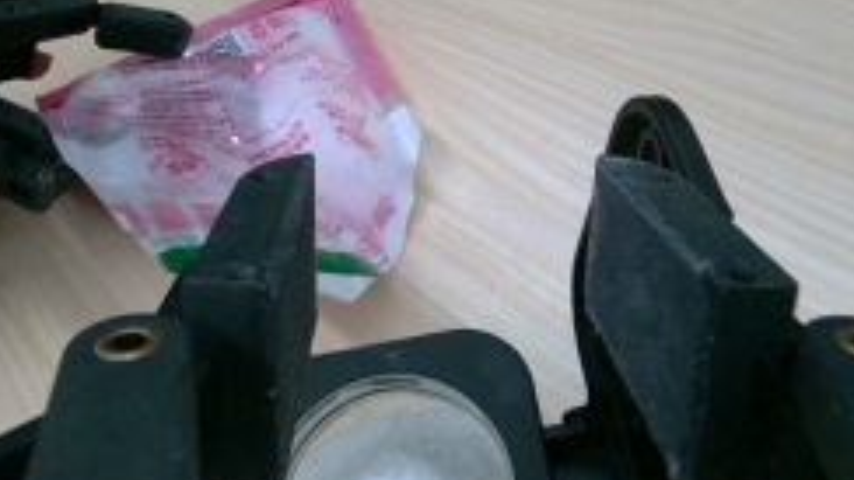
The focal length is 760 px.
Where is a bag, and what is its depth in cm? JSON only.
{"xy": [246, 124], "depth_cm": 31.5}
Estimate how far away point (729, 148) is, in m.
0.296
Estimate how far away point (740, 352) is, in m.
0.070
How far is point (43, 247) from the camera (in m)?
0.353
